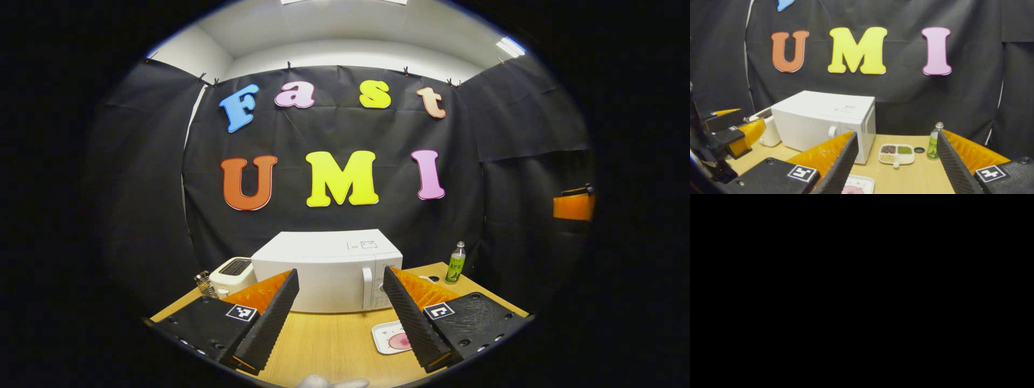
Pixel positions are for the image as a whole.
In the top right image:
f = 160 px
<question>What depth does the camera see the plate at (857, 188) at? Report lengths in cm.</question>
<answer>It's 49.4cm away.</answer>
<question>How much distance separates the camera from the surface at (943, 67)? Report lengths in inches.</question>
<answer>It's about 30.3in away.</answer>
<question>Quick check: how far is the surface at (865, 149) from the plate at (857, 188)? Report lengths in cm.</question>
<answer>Roughly 19.6cm in a straight line.</answer>
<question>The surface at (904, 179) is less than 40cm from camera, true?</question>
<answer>No</answer>
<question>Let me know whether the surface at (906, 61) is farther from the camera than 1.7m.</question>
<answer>No</answer>
